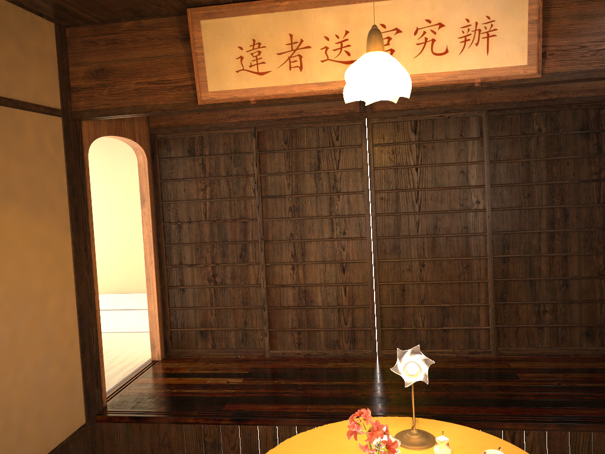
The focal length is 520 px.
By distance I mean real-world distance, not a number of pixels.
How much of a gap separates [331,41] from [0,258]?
219 cm

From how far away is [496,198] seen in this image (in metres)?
4.25

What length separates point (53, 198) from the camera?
3.23m

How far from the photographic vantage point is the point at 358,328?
4429 millimetres

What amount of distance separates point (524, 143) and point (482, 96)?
20.1 inches

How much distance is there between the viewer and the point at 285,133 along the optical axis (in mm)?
4436

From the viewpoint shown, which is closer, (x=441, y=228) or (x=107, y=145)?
(x=441, y=228)

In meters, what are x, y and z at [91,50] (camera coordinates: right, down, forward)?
(-1.37, -1.05, 3.41)

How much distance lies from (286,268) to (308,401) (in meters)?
1.23

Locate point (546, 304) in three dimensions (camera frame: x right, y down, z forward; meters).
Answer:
(1.97, 0.75, 4.24)

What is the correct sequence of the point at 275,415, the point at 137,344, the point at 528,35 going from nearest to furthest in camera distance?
the point at 528,35, the point at 275,415, the point at 137,344

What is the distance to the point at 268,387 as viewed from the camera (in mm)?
3892

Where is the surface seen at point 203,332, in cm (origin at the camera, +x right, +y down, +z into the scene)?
(-89, 108, 471)

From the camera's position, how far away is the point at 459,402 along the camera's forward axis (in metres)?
3.45

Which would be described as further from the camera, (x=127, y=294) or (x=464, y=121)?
(x=127, y=294)

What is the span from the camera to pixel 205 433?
11.3ft

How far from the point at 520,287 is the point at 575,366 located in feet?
2.29

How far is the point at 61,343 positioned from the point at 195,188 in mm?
1810

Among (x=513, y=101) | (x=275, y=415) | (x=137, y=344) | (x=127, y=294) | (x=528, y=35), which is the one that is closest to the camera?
(x=528, y=35)

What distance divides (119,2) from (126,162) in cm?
496

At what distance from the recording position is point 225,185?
4.59m

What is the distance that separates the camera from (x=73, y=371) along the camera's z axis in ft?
11.0

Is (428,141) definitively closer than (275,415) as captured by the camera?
No
